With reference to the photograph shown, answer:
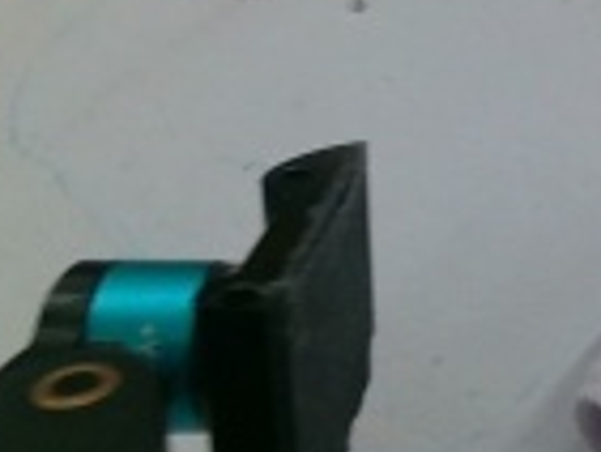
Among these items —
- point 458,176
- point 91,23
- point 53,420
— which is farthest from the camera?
point 91,23

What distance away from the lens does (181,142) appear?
253 millimetres

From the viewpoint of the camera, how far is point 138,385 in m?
0.074

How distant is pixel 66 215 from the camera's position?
0.820ft

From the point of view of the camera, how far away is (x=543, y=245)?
0.687ft

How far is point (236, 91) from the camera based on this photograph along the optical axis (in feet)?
0.844

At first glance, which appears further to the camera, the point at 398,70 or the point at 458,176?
the point at 398,70

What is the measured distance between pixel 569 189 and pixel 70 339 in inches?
6.17

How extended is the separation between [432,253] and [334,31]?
78 mm

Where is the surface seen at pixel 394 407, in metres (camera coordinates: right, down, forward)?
(0.021, 0.039, 0.200)

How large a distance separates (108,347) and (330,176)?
30 mm

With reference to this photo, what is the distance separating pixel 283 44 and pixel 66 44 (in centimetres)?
6.5

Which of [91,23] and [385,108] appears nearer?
[385,108]

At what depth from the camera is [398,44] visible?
252mm

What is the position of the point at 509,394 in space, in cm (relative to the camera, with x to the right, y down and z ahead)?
(4.4, 3.6, 19.4)

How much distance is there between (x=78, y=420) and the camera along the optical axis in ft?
0.233

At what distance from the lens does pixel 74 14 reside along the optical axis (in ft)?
0.945

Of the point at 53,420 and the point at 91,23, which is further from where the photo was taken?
the point at 91,23

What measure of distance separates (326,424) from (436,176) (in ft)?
0.486

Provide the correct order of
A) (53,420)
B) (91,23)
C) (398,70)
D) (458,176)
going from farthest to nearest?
(91,23)
(398,70)
(458,176)
(53,420)

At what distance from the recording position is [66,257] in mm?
243

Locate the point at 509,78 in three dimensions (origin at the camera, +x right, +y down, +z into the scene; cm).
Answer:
(5.5, -3.8, 23.6)

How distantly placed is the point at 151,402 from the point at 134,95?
0.664ft
